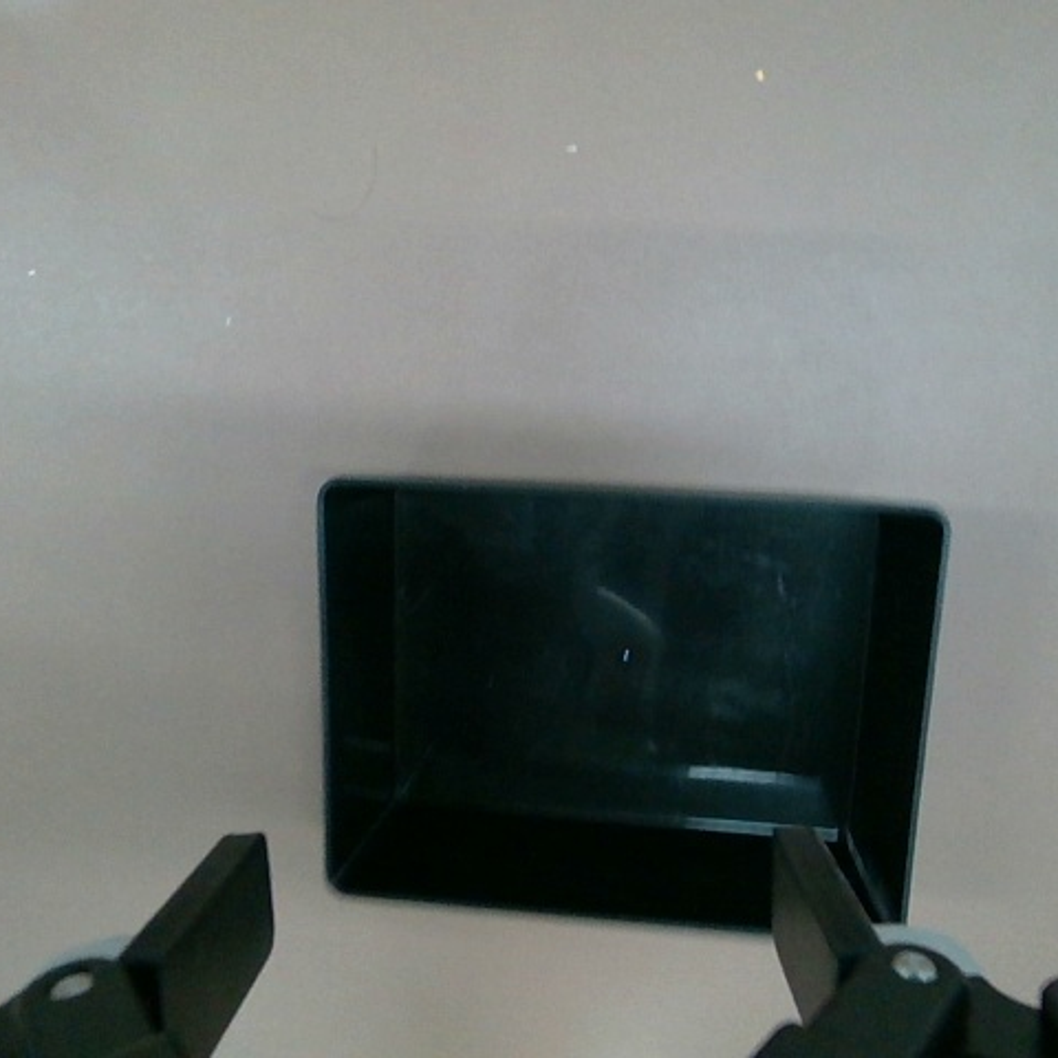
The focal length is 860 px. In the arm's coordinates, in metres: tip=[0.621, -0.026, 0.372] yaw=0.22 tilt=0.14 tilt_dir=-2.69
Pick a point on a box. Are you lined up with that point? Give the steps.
Box: at (364, 686)
Where the gripper would land: (637, 537)
Gap right in the picture: about -0.167 m
Gap up in the picture: about -0.088 m
Picture right, in the arm's axes = (cos(yaw), sin(yaw)) = (cos(0.22), sin(0.22)) = (0.976, 0.218)
Picture up, in the arm's axes = (-sin(yaw), cos(yaw)) = (-0.218, 0.976)
Move = gap right * picture right + gap up * picture up = -0.167 * (0.976, 0.218) + (-0.088) * (-0.218, 0.976) = (-0.144, -0.122) m
Target = tip + move = (0.621, -0.026) + (-0.144, -0.122) = (0.477, -0.148) m
Distance to move = sqrt((-0.144)^2 + (-0.122)^2) = 0.189 m
Lined up (within 0.02 m)? 0.189 >= 0.02, so no
